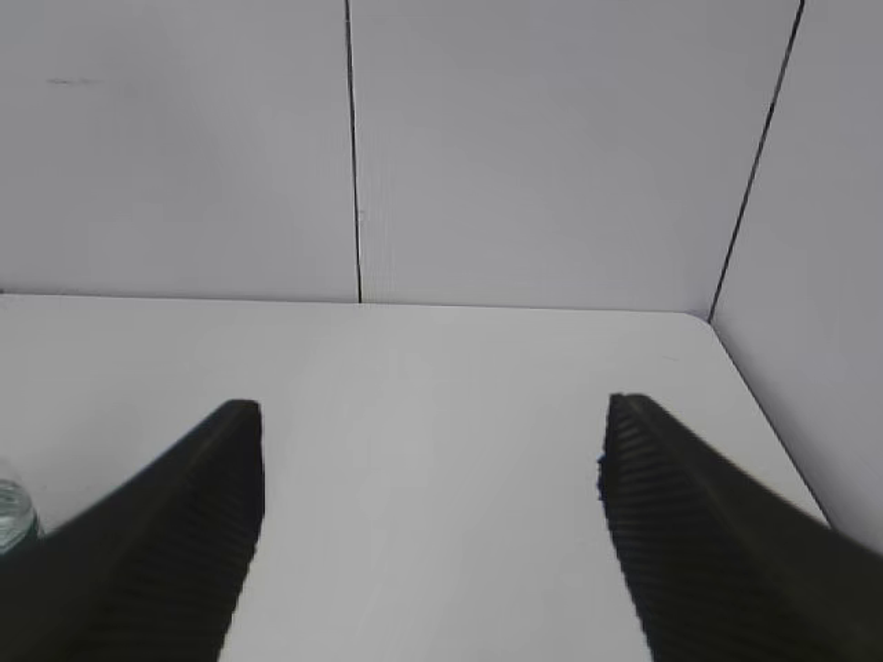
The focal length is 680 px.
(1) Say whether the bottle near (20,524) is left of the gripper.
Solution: yep
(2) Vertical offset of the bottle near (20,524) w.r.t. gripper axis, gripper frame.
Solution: down by 20.1 cm
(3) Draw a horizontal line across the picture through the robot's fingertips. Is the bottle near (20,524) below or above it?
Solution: below
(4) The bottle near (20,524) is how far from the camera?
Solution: 38.8 cm
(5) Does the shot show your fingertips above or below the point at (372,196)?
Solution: below
